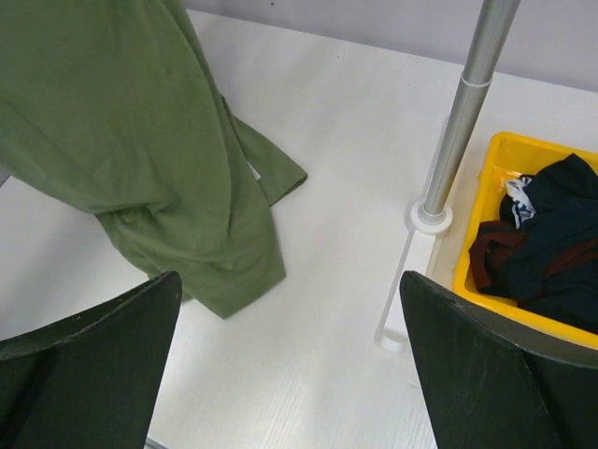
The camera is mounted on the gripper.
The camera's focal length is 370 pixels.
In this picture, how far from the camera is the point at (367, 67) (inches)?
approx. 26in
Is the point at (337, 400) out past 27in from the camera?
no
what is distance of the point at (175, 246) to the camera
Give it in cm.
approx. 50cm
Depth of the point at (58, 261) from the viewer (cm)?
approx. 54cm
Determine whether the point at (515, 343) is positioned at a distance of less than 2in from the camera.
no
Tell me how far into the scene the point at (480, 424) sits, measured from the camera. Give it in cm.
approx. 9cm
